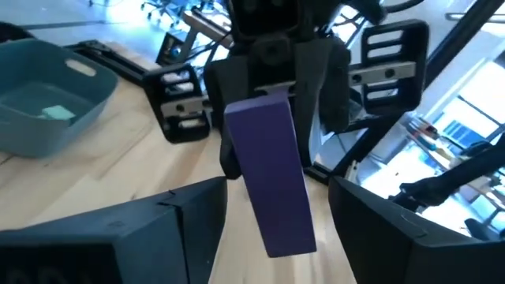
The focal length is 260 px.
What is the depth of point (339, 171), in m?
0.711
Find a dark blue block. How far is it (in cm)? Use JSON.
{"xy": [258, 118], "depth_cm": 9.7}
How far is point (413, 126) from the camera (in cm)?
353.2
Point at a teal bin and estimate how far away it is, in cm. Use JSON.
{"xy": [57, 87], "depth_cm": 45.7}
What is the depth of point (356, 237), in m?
0.083
